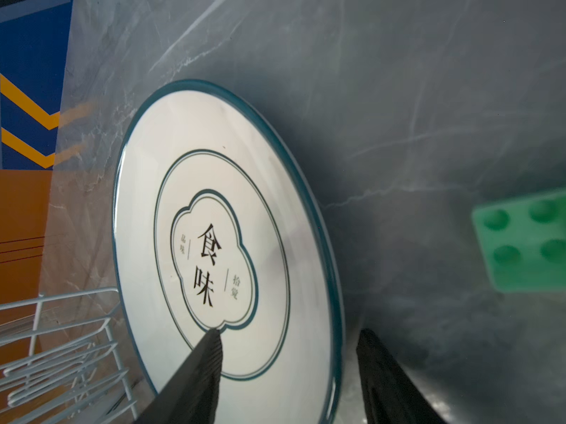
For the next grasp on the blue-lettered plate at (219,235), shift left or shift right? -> left
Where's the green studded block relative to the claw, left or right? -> right
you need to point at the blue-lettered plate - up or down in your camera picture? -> up
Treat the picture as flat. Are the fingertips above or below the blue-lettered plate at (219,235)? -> below
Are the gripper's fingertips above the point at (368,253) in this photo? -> no
